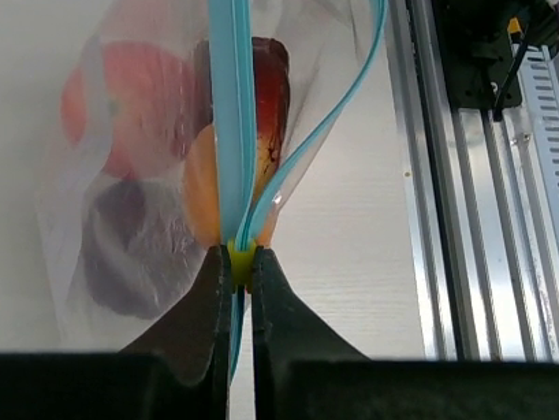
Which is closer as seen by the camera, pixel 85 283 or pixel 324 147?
pixel 85 283

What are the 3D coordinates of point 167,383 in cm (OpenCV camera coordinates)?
(-0.8, 1.3, 3.9)

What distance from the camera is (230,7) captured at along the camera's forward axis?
0.441ft

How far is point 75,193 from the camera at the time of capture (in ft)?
1.272

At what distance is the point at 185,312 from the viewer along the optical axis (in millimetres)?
97

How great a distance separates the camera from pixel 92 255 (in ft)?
1.236

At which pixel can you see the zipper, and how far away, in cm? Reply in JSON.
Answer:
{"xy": [226, 67], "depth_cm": 13.8}

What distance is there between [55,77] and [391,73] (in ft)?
0.971

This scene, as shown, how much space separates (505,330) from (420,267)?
0.270 ft

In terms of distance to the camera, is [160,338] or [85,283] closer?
[160,338]

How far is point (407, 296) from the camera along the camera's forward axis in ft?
1.397

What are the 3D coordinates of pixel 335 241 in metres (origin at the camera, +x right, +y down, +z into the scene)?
(0.044, 0.025, 0.429)

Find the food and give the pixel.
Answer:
(135, 108)

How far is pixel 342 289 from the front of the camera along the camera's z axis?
16.46 inches

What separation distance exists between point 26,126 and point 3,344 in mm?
166

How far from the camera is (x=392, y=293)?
1.392 ft

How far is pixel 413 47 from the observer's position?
1.675 feet

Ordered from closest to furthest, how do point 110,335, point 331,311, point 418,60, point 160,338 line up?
1. point 160,338
2. point 110,335
3. point 331,311
4. point 418,60

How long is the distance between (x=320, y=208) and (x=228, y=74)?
30.3 cm
